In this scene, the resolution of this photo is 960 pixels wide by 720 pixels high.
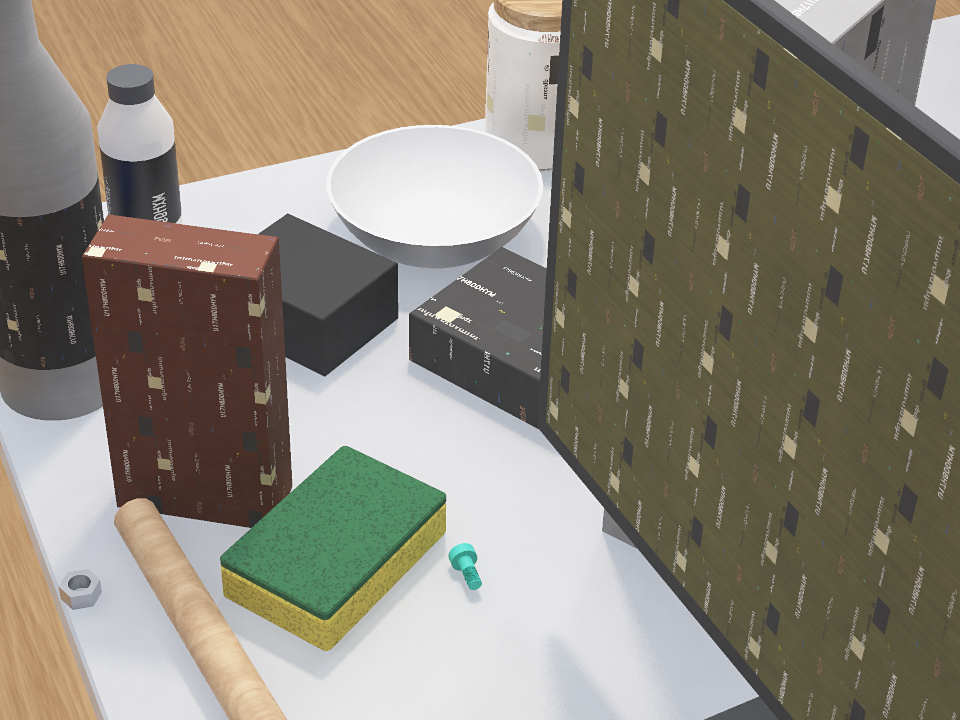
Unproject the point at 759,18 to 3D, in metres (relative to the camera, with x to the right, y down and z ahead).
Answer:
(0.103, -0.126, 0.672)

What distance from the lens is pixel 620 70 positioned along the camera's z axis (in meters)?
0.775

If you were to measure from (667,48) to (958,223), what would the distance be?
17.6 centimetres

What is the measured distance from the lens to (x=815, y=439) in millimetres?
719

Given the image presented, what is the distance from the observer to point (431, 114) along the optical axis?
8.410ft

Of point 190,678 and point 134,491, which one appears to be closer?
point 190,678

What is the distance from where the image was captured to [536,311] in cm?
114.0

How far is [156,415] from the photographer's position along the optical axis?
0.998 meters

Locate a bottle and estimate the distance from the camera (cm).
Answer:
(138, 149), 119.3 cm

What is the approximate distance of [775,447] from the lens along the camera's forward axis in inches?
29.46

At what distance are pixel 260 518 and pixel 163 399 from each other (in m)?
0.094

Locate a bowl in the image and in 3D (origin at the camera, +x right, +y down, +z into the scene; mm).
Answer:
(434, 194), at (-32, -117, 1294)

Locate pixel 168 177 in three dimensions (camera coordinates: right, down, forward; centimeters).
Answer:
(-20.8, -12.2, 122.0)

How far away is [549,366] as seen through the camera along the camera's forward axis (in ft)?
3.038

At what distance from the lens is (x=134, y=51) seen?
8.790 ft

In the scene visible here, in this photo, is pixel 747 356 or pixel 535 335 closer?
pixel 747 356

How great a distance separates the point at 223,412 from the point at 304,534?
0.080 meters

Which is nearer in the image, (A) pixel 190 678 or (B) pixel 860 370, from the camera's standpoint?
(B) pixel 860 370

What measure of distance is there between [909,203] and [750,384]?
0.148m
